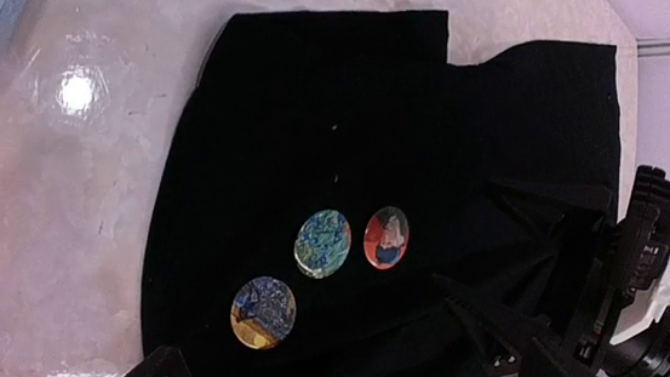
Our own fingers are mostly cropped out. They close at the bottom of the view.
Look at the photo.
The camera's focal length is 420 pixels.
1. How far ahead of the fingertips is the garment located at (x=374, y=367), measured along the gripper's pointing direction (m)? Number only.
0.111
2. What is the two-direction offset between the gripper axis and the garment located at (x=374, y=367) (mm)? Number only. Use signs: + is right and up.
+20, -152
